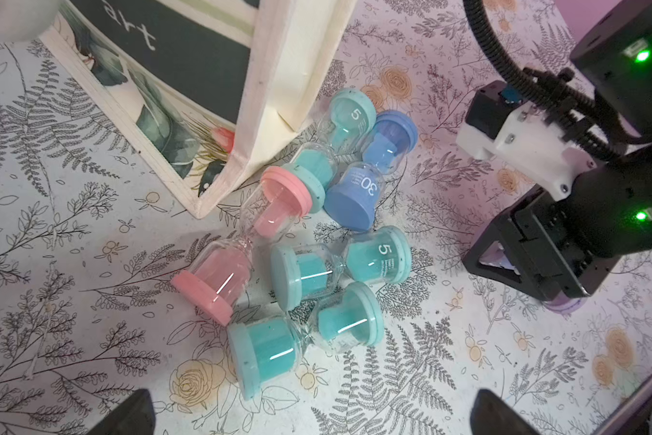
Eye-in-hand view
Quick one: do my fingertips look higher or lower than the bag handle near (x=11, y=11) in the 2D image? Lower.
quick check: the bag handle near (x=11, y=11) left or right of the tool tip Left.
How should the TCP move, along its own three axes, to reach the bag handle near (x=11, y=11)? 0.094 m to the left, 0.096 m up, 0.054 m forward.
